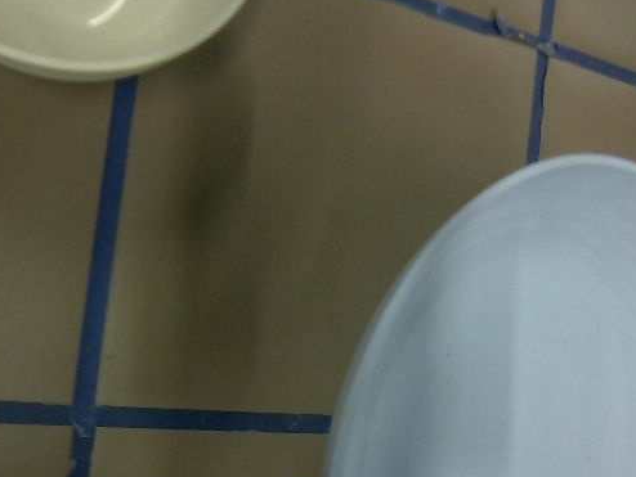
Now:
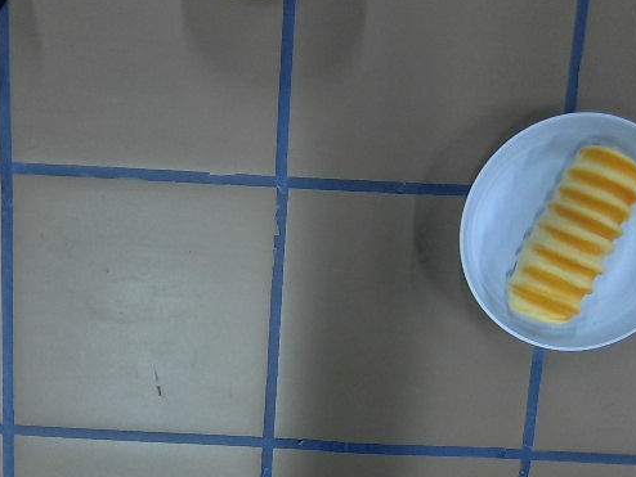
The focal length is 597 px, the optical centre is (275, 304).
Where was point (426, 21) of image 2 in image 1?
[337, 166]
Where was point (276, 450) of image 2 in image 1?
out of view
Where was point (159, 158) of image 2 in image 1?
out of view
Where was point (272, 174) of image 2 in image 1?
[69, 402]
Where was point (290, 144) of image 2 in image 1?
[108, 348]
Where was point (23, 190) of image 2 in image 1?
out of view
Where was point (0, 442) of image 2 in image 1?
out of view
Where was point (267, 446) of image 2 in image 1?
out of view
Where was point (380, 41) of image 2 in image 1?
[268, 188]
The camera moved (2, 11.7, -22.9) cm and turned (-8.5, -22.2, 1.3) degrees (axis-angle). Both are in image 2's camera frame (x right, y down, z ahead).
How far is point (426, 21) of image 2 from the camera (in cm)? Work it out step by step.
Match in image 1: (337, 166)
Lens distortion: small
Corrected for the turn = (337, 166) rotated by (8.5, 22.2, -1.3) degrees = (600, 38)
Parallax in x = 600 - 426 = 174 px
Pixels from centre = 600 - 275 = 325 px
Depth = (focal length * move right - pixels from centre * move ahead) / parallax = (597 * 2 - 325 * (-22.9)) / 174 = (1194 - (-7442.5)) / 174 = 8636.5 / 174 = 49.6 cm
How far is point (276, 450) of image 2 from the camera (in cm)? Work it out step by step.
Match in image 1: out of view, so can't triangulate
Depth: about 55.9 cm
